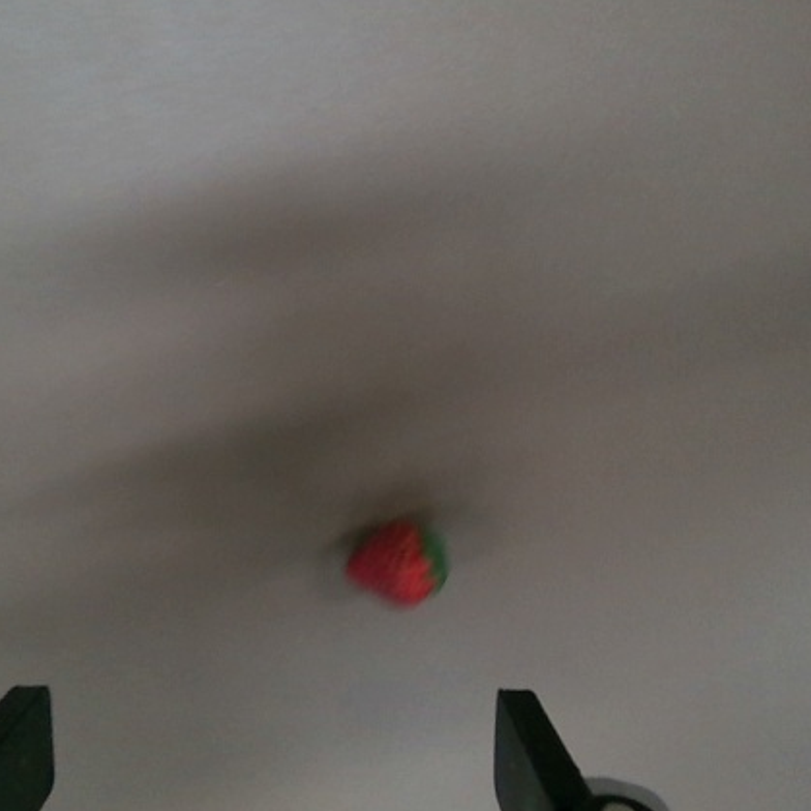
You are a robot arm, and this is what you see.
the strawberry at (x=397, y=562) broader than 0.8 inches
yes
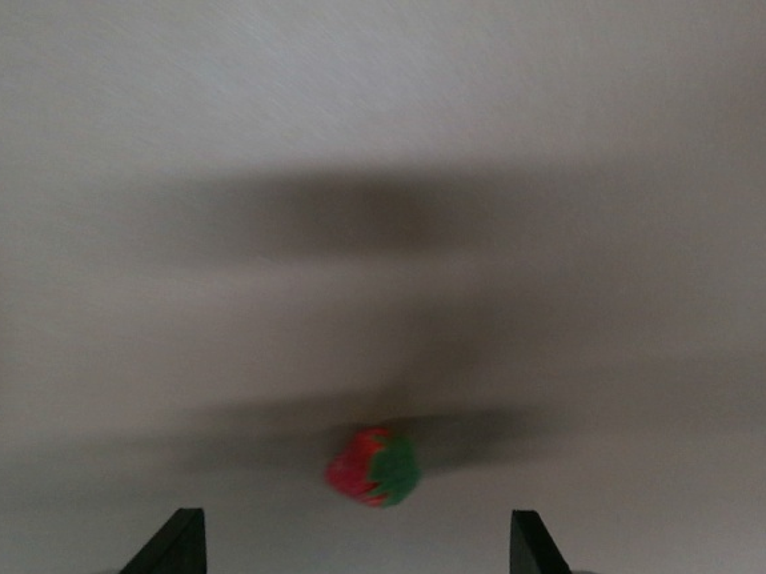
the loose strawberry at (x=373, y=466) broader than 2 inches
no
